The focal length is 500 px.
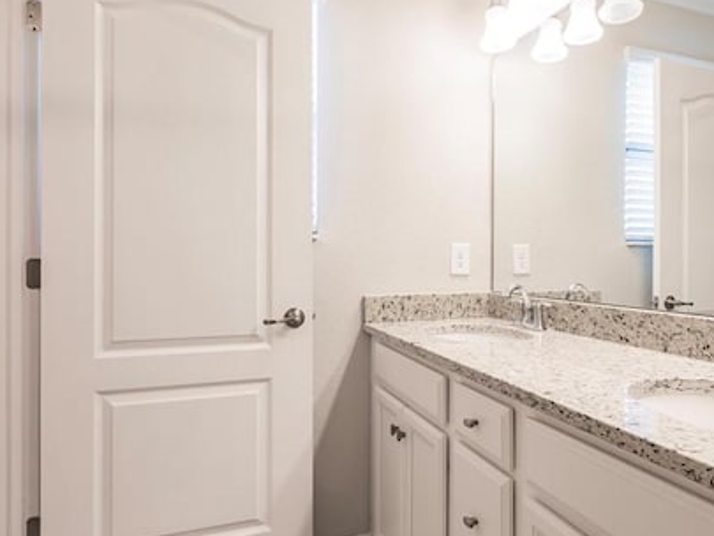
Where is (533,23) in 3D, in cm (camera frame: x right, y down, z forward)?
(66, -90, 178)

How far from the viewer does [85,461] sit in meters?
1.52

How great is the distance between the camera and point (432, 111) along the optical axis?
6.35 ft

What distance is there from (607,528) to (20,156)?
1.66 meters

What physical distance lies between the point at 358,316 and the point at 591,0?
1315 millimetres

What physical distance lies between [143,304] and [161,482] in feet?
1.75

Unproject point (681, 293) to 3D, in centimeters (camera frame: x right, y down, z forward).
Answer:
(85, 7, 122)

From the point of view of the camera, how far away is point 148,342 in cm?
156

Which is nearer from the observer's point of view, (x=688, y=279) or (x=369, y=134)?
(x=688, y=279)

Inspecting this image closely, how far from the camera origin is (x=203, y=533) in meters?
1.60

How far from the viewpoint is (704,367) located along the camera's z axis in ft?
3.37

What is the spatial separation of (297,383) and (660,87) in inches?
55.3

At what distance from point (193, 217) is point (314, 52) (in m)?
0.75

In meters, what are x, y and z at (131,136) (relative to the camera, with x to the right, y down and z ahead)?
(-0.64, -0.38, 1.54)

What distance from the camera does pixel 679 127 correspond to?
48.9 inches

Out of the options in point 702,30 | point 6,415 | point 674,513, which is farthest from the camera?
point 6,415

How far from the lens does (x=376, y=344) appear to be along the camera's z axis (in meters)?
1.77

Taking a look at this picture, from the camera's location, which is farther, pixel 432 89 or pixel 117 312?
pixel 432 89

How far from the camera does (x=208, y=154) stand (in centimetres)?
158

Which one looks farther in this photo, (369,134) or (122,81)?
(369,134)

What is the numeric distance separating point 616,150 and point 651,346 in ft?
2.06

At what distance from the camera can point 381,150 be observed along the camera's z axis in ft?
6.15

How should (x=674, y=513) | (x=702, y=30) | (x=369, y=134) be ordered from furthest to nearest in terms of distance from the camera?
(x=369, y=134)
(x=702, y=30)
(x=674, y=513)
